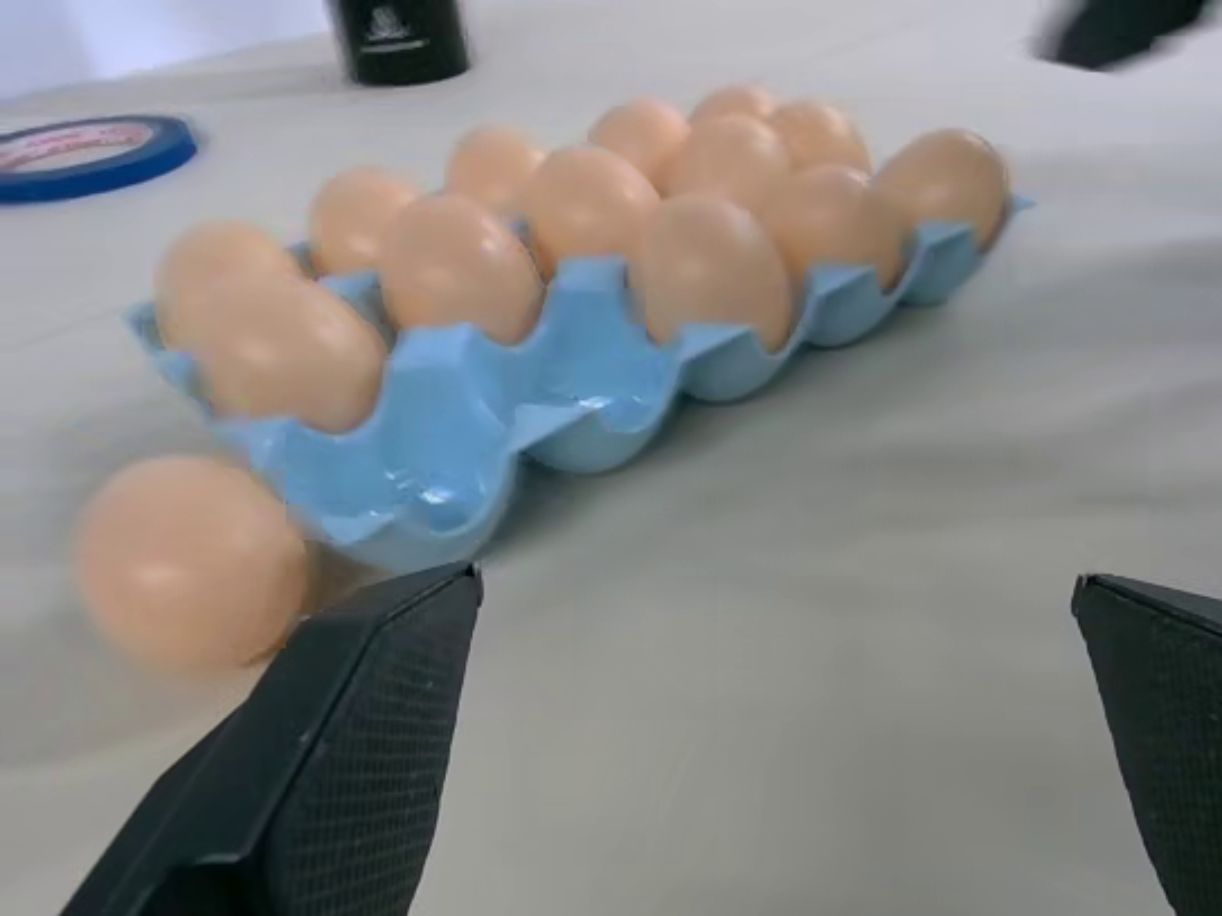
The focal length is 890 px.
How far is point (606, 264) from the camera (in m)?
0.24
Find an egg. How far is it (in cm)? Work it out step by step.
Pixel: (190, 557)
Opposite edges: (191, 458), (191, 669)
Span in the image = 669 - 458 = 211 px
Actual span ~ 4.3 cm
Distance = focal length * actual span / span in the image = 890 * 4.3 / 211 = 18.1 cm
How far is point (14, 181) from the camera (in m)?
0.46
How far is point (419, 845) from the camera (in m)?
0.08
